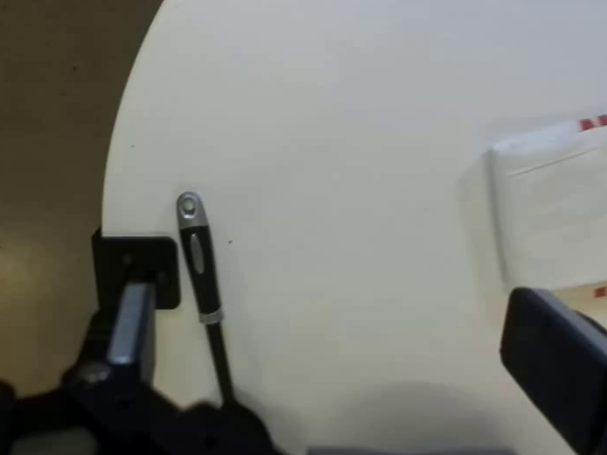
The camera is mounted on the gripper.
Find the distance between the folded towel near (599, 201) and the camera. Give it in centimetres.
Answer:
61.8 cm.
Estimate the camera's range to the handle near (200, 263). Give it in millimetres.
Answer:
Depth: 601 mm.
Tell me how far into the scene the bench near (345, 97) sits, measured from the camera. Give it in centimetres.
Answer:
Roughly 58.9 cm.
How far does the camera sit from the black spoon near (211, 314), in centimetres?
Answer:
Looks like 61.4 cm.
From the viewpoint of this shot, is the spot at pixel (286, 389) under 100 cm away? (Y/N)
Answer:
Y.
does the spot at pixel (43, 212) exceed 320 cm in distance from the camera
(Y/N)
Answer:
N.
